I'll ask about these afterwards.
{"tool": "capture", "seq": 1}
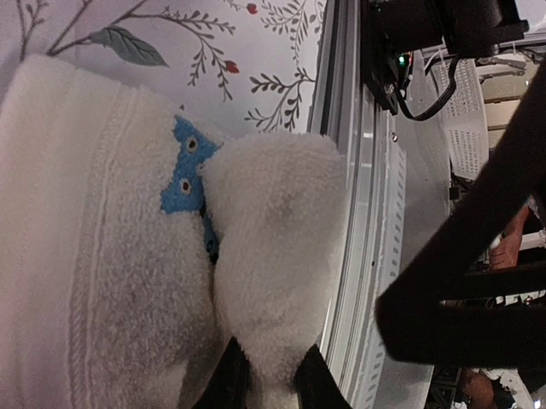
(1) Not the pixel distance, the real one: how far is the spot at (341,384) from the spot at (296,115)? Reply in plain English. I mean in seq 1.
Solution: Measured in 3D, the distance from the spot at (341,384) to the spot at (296,115) is 187 millimeters.
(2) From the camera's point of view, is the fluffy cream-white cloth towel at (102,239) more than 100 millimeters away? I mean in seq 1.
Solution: no
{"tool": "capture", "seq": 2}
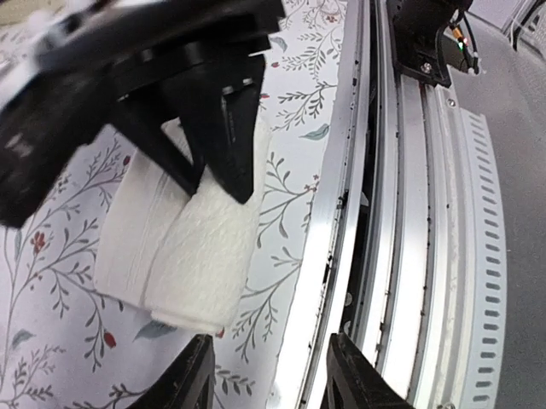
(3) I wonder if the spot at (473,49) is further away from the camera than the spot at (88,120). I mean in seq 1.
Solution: yes
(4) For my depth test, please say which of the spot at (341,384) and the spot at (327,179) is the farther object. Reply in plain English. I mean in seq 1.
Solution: Given the spot at (341,384) and the spot at (327,179), the farther one from the lens is the spot at (341,384).
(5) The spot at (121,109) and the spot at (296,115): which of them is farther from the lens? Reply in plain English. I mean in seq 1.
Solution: Checking the spot at (121,109) against the spot at (296,115), the farther from the camera turns out to be the spot at (296,115).
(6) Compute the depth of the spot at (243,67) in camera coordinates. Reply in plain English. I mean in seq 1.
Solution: The photo places the spot at (243,67) at a depth of 123 millimeters.
